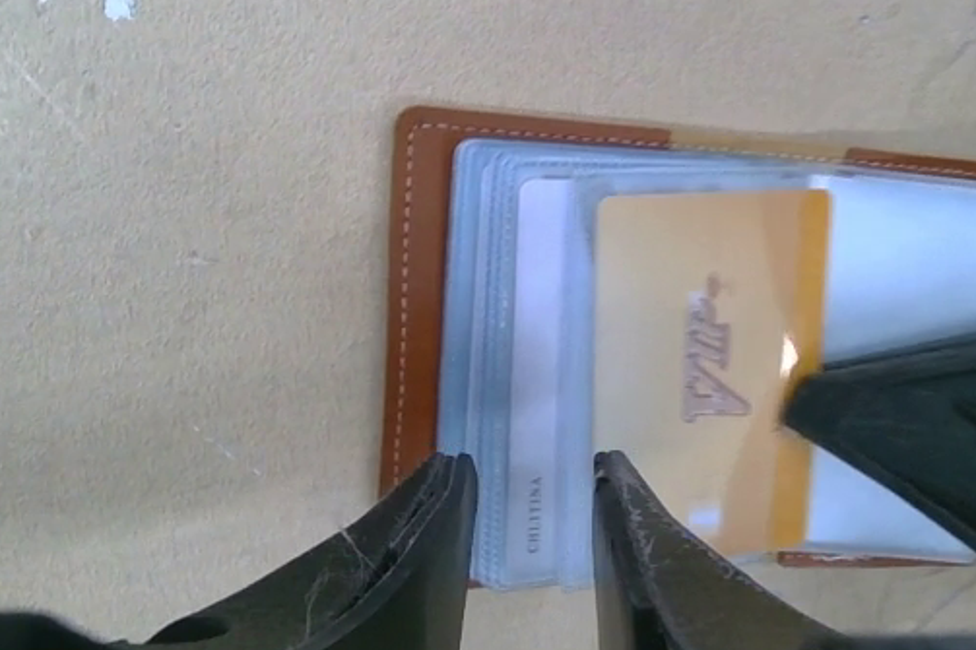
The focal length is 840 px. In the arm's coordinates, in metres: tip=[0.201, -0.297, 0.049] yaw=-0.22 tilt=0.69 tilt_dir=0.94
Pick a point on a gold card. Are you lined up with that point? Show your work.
Gold card: at (713, 259)
Spot straight below the gripper: (496, 428)
Error right in the image: about 0.047 m
Error up in the image: about 0.034 m
Image right, in the arm's axes = (cos(yaw), sin(yaw)) = (cos(-0.22), sin(-0.22)) = (0.976, -0.218)
Image up, in the arm's axes = (-sin(yaw), cos(yaw)) = (0.218, 0.976)
Move = error right * image right + error up * image up = 0.047 * (0.976, -0.218) + 0.034 * (0.218, 0.976) = (0.053, 0.023) m
New position = tip + move = (0.201, -0.297) + (0.053, 0.023) = (0.254, -0.274) m
Distance to move = sqrt(0.053^2 + 0.023^2) = 0.058 m
Lined up (within 0.02 m)? 0.058 >= 0.02, so no
